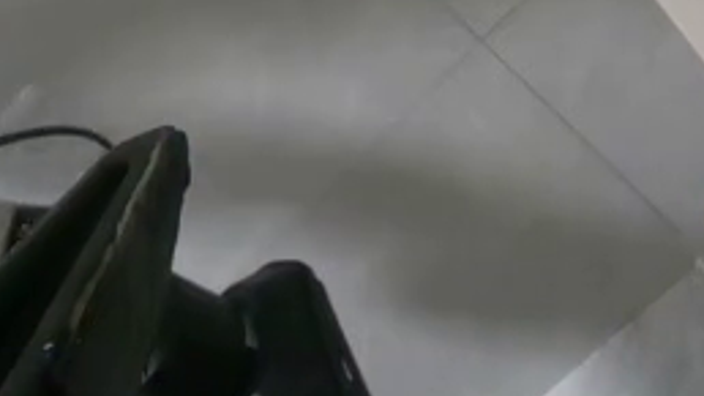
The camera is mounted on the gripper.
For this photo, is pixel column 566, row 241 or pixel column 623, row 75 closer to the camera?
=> Pixel column 623, row 75.
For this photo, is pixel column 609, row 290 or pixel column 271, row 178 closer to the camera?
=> Pixel column 271, row 178.
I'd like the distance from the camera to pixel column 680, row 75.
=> 748 millimetres.
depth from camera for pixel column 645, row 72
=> 741 millimetres.
